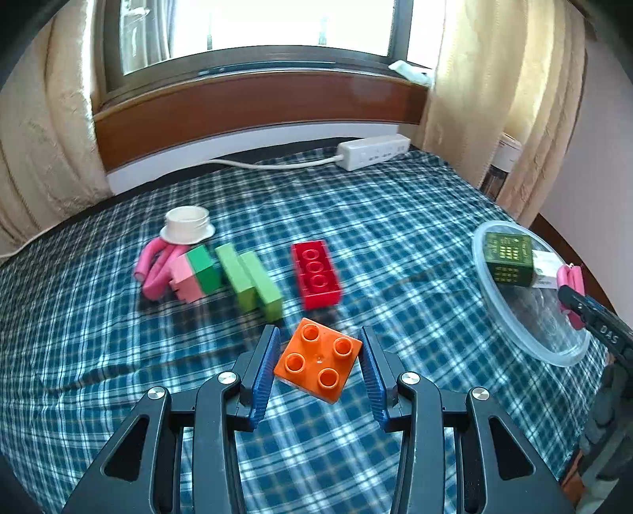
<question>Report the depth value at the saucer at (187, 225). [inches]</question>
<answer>8.9 in</answer>
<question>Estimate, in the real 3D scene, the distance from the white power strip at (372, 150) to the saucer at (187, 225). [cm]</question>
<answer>32.5 cm</answer>
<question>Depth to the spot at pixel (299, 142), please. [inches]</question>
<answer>17.6 in</answer>
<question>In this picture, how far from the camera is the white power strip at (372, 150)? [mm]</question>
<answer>386 mm</answer>
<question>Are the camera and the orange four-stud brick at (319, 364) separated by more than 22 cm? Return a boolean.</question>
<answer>False</answer>
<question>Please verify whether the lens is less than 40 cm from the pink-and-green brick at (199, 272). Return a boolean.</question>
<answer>True</answer>
